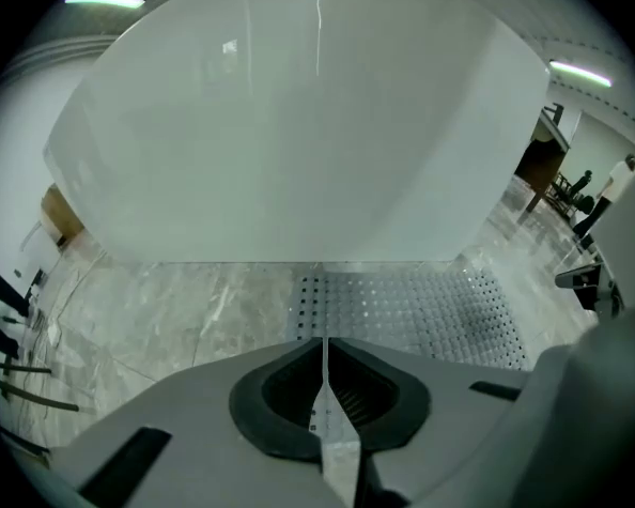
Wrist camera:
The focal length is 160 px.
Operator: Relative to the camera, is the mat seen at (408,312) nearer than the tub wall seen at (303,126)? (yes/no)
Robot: No.
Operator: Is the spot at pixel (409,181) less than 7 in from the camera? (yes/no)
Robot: No.
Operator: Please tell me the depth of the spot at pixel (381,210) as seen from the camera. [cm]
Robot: 31.5 cm.
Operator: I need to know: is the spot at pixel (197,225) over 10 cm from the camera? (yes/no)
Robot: Yes.
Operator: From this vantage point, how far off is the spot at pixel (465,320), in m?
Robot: 0.299 m.
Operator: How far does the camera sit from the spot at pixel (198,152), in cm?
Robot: 21.0 cm.
